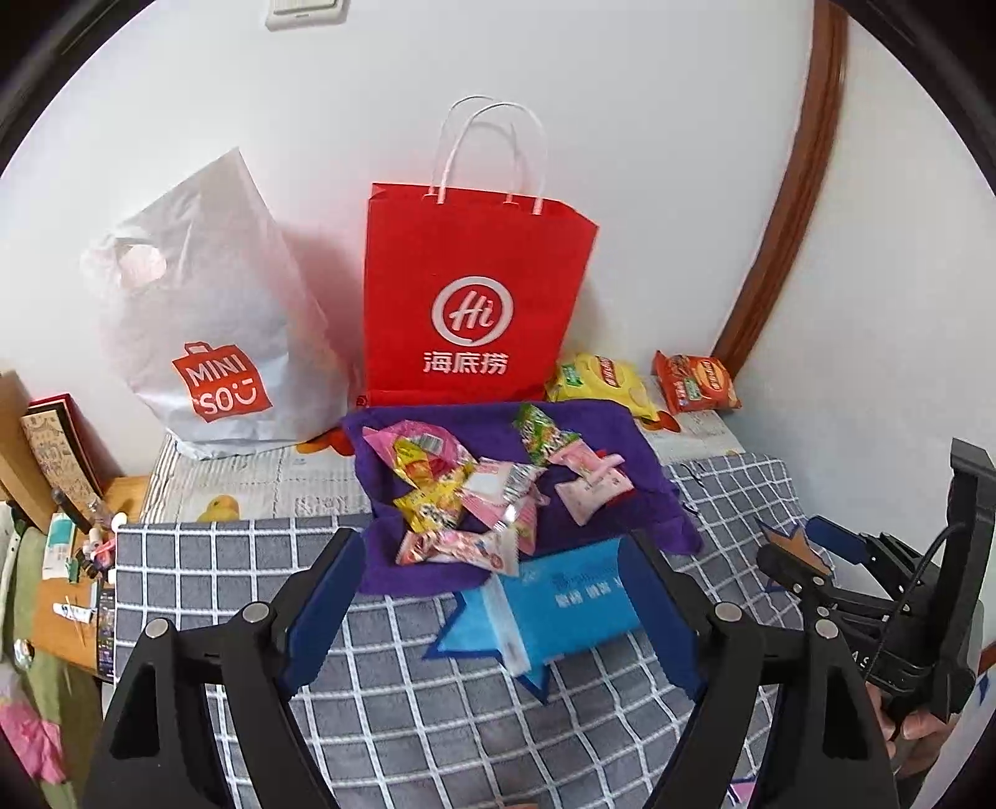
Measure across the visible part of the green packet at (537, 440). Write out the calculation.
Real span ~ 5.0 cm
Endpoints: (528, 455), (551, 420)
Span in pixels = sqrt((551 - 528)**2 + (455 - 420)**2) = 42 px
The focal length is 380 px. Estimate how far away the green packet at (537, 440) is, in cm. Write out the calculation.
Distance from the camera = focal length * real span / span in pixels = 380 * 5.0 / 42 = 45.2 cm
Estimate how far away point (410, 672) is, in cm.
26.3
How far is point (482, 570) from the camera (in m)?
0.31
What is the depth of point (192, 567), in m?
0.26
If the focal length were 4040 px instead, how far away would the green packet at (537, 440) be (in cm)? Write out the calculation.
Distance from the camera = focal length * real span / span in pixels = 4040 * 5.0 / 42 = 481.0 cm
